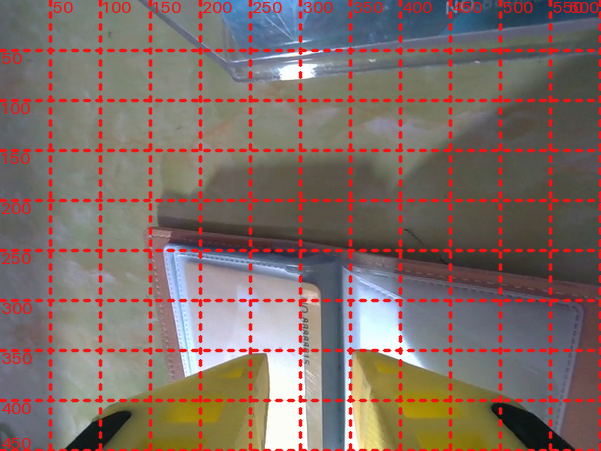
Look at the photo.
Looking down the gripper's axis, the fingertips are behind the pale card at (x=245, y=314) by 3 cm.
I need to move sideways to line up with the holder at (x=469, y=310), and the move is 4 cm right.
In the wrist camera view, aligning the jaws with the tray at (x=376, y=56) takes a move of 2 cm right and 7 cm up.
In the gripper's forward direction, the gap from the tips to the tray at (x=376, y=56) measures 4 cm.
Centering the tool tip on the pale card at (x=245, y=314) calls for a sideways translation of 2 cm left.
